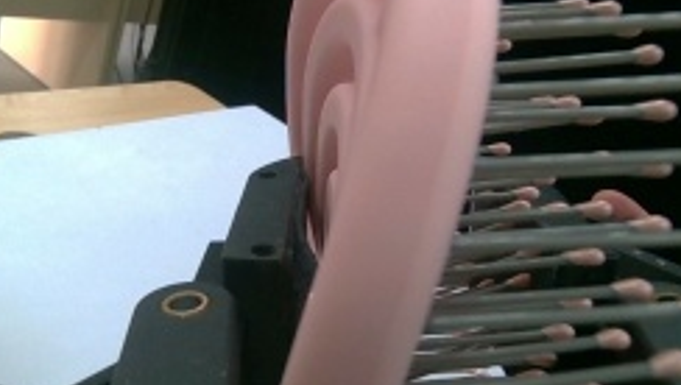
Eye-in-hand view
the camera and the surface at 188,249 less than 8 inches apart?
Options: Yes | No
No
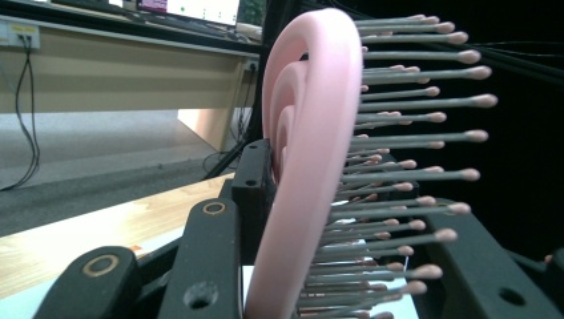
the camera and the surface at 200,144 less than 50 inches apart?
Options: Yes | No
No
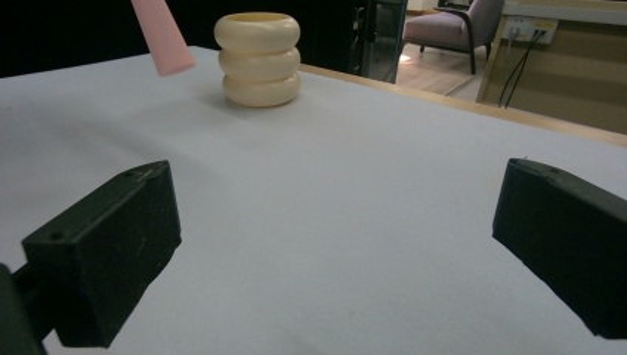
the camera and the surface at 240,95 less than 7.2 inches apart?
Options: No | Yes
No
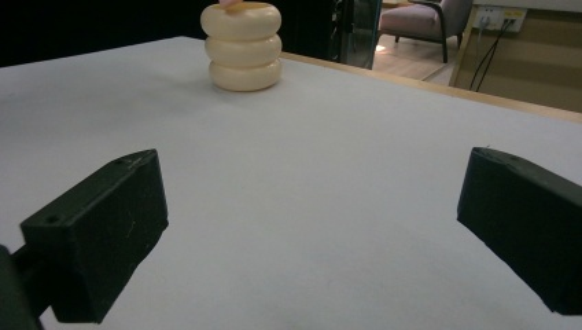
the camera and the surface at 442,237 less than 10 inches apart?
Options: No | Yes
Yes
